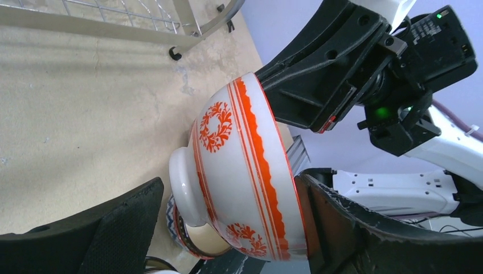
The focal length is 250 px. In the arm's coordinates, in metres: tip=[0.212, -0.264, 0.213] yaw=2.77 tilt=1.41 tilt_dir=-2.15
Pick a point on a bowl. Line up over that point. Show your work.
Bowl: at (233, 185)
Going straight down, the gripper lands at: (85, 215)
Error right in the image ≈ -0.026 m, ignoring height (the point only appears right of the landing spot because of the viewpoint)
Error up in the image ≈ -0.013 m, ignoring height (the point only appears above the landing spot because of the viewpoint)
Image right, in the arm's axes = (cos(yaw), sin(yaw)) = (cos(2.77), sin(2.77)) = (-0.932, 0.363)
Image up, in the arm's axes = (-sin(yaw), cos(yaw)) = (-0.363, -0.932)
Move = error right * image right + error up * image up = -0.026 * (-0.932, 0.363) + (-0.013) * (-0.363, -0.932) = (0.029, 0.003) m
Target = tip + move = (0.212, -0.264) + (0.029, 0.003) = (0.241, -0.261) m
Length of the move = sqrt(0.029^2 + 0.003^2) = 0.029 m
Lined up to begin with (within 0.02 m)? 0.029 >= 0.02, so no
